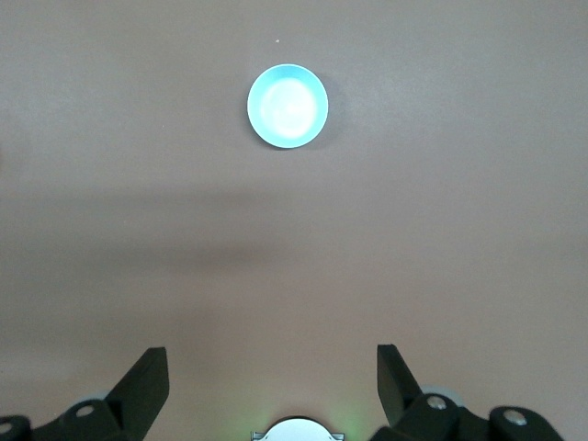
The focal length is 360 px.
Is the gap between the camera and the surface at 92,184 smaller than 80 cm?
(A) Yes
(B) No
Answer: (A) Yes
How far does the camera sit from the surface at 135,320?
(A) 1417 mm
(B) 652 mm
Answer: (B) 652 mm
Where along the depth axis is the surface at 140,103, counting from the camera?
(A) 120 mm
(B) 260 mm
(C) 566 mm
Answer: (C) 566 mm
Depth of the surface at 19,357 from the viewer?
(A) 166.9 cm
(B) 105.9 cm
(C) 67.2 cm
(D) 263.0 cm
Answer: (C) 67.2 cm
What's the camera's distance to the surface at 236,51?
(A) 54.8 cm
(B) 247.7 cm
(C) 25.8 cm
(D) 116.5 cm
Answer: (A) 54.8 cm
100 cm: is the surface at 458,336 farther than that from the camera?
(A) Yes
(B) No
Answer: (B) No
